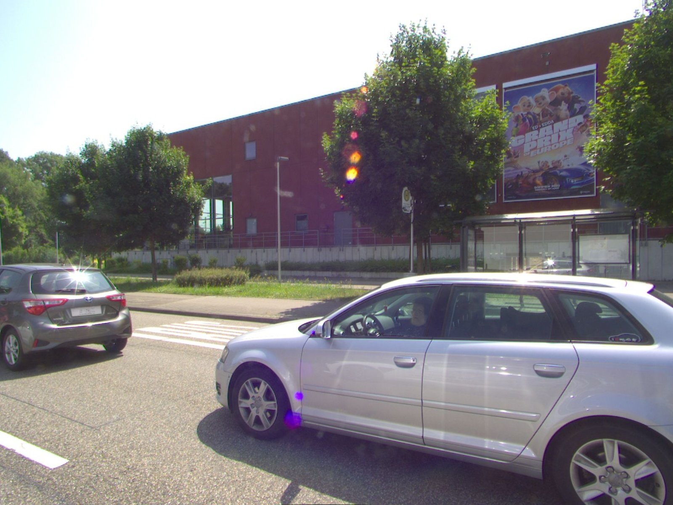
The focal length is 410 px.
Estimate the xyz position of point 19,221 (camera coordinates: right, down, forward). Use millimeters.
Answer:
(-31916, -2943, 40693)

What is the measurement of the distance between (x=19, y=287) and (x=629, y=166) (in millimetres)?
12655

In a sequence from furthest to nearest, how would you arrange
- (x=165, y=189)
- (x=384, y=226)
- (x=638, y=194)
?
1. (x=165, y=189)
2. (x=384, y=226)
3. (x=638, y=194)

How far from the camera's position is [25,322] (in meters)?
5.67

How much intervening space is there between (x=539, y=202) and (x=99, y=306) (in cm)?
2215

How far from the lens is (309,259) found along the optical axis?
2797 cm

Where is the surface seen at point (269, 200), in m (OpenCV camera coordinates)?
(-5.15, -3.86, 31.76)

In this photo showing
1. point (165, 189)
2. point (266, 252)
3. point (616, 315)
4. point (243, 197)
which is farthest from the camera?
point (243, 197)

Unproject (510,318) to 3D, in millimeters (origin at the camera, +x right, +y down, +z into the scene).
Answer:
(1416, 519, 3405)

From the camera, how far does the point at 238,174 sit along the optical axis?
110 ft

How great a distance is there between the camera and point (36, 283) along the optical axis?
594 cm

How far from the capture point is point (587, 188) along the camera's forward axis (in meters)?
21.5

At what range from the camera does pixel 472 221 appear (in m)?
12.1

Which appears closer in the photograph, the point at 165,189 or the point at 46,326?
the point at 46,326

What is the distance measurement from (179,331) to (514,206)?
65.0 feet

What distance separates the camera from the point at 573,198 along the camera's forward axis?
21808 mm

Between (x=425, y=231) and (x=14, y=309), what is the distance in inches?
405

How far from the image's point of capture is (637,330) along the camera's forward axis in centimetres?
246

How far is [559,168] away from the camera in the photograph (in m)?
22.2

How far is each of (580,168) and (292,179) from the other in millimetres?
18200

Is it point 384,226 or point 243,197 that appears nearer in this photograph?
point 384,226

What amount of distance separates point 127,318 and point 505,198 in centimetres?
2146

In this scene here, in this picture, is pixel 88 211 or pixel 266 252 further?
pixel 266 252
